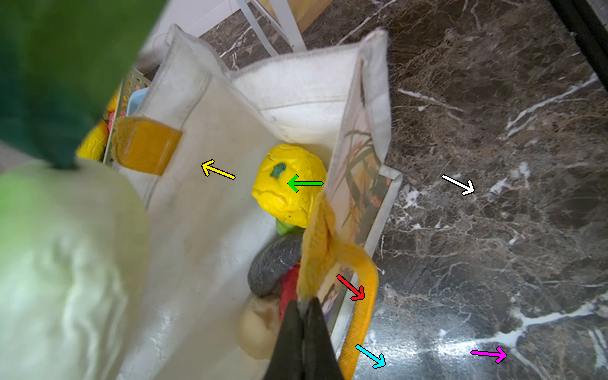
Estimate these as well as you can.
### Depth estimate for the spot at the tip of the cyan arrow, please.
25.7 centimeters

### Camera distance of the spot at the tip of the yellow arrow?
19.8 centimeters

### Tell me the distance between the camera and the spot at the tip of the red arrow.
10.2 centimeters

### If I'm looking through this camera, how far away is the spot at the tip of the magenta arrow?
21.9 centimeters

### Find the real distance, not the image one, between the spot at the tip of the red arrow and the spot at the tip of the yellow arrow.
17.0 centimeters

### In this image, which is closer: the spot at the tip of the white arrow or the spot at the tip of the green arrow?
the spot at the tip of the green arrow

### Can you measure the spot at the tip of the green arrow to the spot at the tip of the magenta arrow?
27.9 centimeters

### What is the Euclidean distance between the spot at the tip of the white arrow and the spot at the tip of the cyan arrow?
22.3 centimeters

